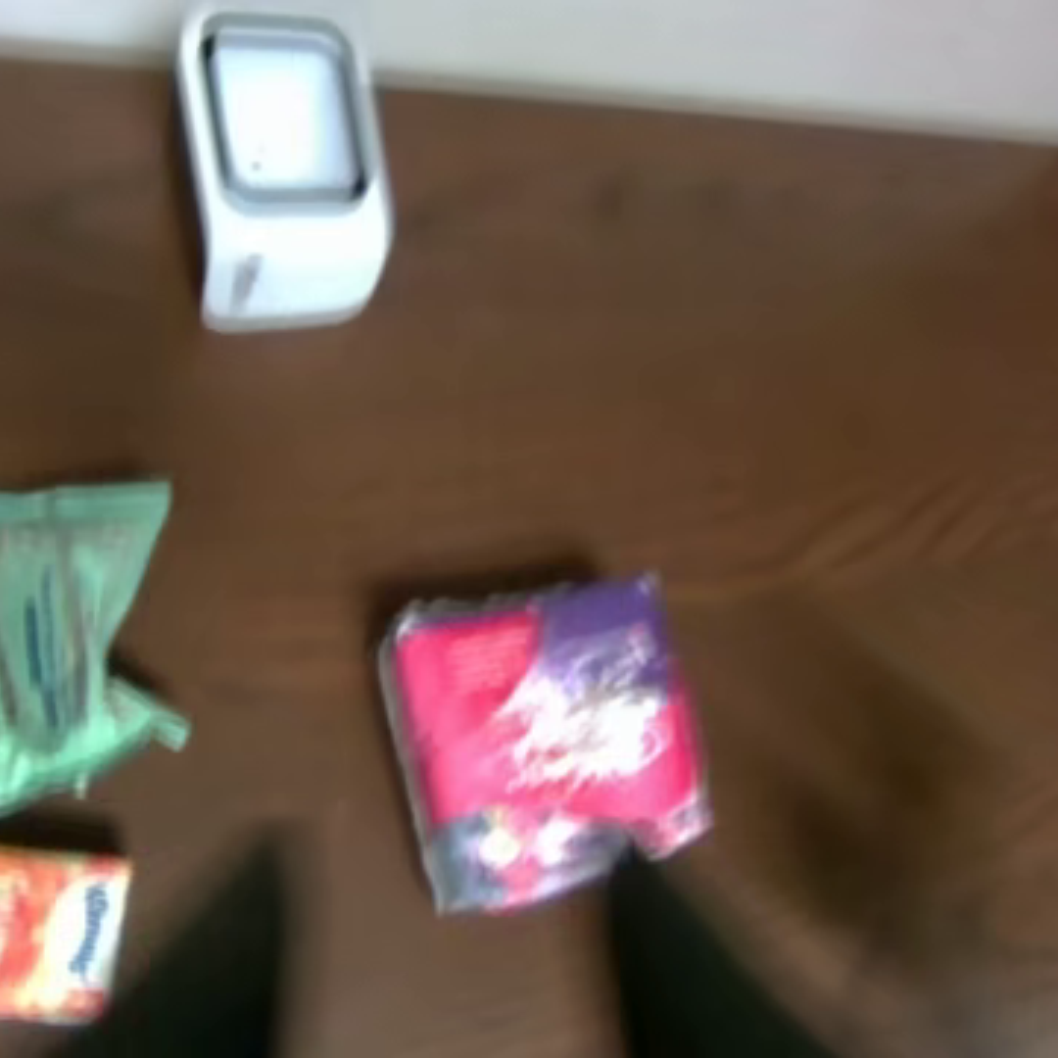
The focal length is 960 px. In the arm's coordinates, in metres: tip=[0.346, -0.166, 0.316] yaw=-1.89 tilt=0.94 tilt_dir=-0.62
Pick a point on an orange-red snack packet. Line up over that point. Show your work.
Orange-red snack packet: pixel (4, 938)
Spot straight below the gripper: (120, 936)
Error right in the picture: about -0.040 m
Error up in the picture: about -0.003 m
Picture right, in the arm's axes = (cos(yaw), sin(yaw)) = (cos(-1.89), sin(-1.89)) = (-0.314, -0.949)
Picture up, in the arm's axes = (-sin(yaw), cos(yaw)) = (0.949, -0.314)
Move = error right * picture right + error up * picture up = -0.040 * (-0.314, -0.949) + (-0.003) * (0.949, -0.314) = (0.010, 0.039) m
Goal = tip + move = (0.346, -0.166) + (0.010, 0.039) = (0.356, -0.127) m
Distance to move = sqrt(0.010^2 + 0.039^2) = 0.040 m
Lined up before the move (within 0.02 m)? 0.040 >= 0.02, so no
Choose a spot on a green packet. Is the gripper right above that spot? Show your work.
Green packet: pixel (57, 542)
Spot straight below the gripper: (120, 936)
Error right in the picture: about -0.046 m
Error up in the picture: about 0.137 m
Picture right, in the arm's axes = (cos(yaw), sin(yaw)) = (cos(-1.89), sin(-1.89)) = (-0.314, -0.949)
Picture up, in the arm's axes = (-sin(yaw), cos(yaw)) = (0.949, -0.314)
Move = error right * picture right + error up * picture up = -0.046 * (-0.314, -0.949) + 0.137 * (0.949, -0.314) = (0.144, 0.001) m
Goal = tip + move = (0.346, -0.166) + (0.144, 0.001) = (0.490, -0.165) m
Distance to move = sqrt(0.144^2 + 0.001^2) = 0.144 m
Lined up (within 0.02 m)? 0.144 >= 0.02, so no
